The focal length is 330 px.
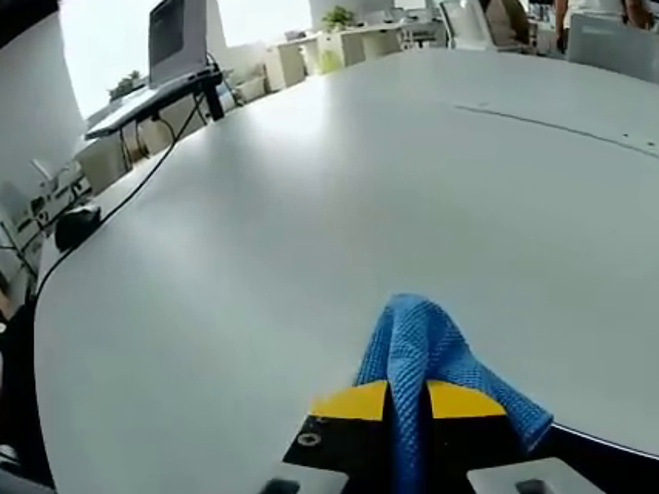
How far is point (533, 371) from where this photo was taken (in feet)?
0.385

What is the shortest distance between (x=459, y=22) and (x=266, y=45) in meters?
3.490

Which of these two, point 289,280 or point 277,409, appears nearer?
point 277,409

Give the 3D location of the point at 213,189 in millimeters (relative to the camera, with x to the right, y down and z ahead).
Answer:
(-131, -62, 344)

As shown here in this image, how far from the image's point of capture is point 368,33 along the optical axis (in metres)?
3.413

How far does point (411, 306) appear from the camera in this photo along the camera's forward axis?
122 millimetres

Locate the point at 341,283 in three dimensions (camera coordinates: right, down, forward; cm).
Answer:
(0.7, 2.1, 19.1)

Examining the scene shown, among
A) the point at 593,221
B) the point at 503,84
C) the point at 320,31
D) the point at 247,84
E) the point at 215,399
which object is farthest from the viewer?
the point at 247,84

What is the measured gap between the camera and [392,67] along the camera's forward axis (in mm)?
702

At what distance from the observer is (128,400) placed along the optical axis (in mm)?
156

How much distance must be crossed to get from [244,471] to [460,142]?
1.072 feet

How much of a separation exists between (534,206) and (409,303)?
147mm

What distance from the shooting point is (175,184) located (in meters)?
0.392

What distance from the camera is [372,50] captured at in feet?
11.615

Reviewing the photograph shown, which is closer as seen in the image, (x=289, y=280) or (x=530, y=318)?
(x=530, y=318)

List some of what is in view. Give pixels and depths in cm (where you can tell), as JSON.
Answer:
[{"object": "mirror", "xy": [650, 488]}, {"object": "cleaning cloth", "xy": [420, 349], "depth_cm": 10.8}]

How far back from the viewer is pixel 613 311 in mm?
121

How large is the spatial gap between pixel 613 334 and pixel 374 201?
19.1 cm
